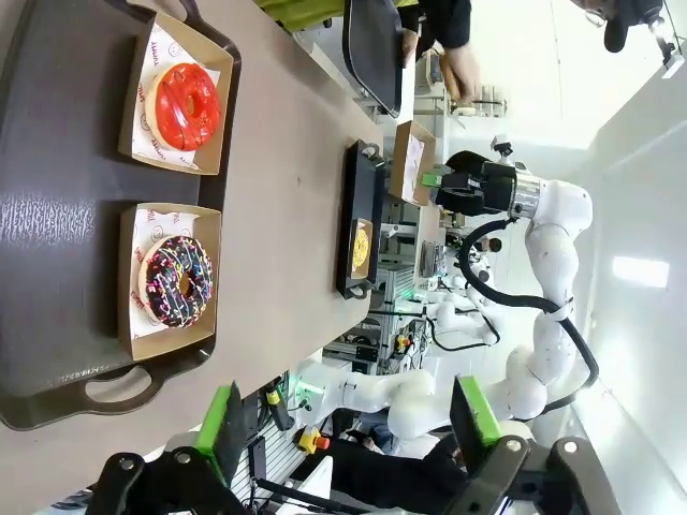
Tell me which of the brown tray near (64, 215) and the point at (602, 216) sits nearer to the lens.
The brown tray near (64, 215) sits closer.

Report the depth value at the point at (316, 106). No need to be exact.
Around 70 cm.

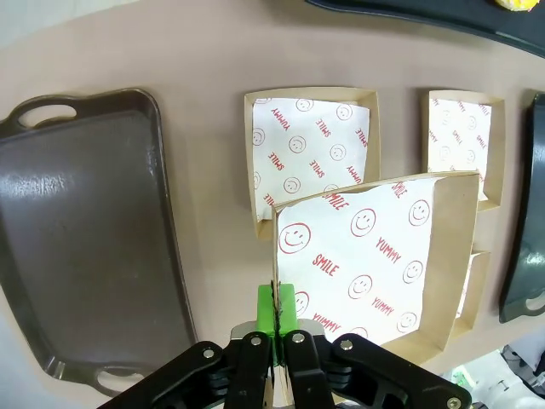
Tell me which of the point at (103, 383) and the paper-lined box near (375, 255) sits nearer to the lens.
The paper-lined box near (375, 255) sits closer.

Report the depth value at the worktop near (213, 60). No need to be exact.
Around 28 cm.

